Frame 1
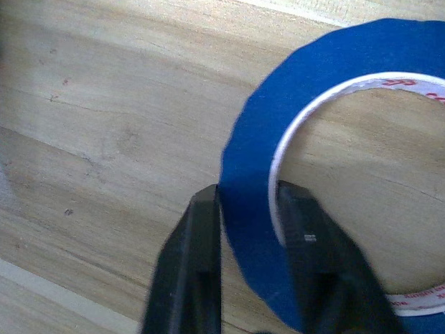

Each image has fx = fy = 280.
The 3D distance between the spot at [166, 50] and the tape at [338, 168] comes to 85 millimetres.
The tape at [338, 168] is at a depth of 110 millimetres.
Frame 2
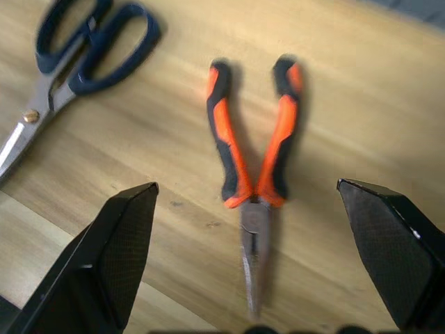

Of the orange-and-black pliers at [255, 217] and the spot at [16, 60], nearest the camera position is the orange-and-black pliers at [255, 217].
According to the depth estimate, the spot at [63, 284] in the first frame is 136 millimetres from the camera.
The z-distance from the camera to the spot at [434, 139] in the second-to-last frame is 104 millimetres.
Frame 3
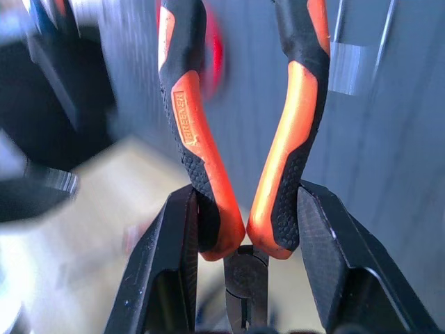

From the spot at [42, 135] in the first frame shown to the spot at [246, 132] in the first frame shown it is 99 millimetres.
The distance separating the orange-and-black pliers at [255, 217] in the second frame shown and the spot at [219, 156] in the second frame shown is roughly 42 millimetres.
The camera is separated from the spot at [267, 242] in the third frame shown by 88 millimetres.
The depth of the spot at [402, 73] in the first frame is 90 millimetres.
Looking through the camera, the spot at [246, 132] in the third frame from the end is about 98 millimetres away.
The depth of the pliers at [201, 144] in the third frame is 84 millimetres.
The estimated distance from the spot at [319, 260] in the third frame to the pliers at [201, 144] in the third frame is 46 millimetres.
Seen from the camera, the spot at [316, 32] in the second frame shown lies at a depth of 186 millimetres.
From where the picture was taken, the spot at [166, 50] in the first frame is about 118 millimetres away.
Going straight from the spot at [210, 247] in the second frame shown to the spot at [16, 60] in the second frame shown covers 195 millimetres.
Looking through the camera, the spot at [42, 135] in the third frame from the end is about 131 millimetres away.
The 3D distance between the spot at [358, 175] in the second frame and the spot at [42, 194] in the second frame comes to 209 millimetres.
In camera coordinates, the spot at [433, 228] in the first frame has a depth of 106 millimetres.
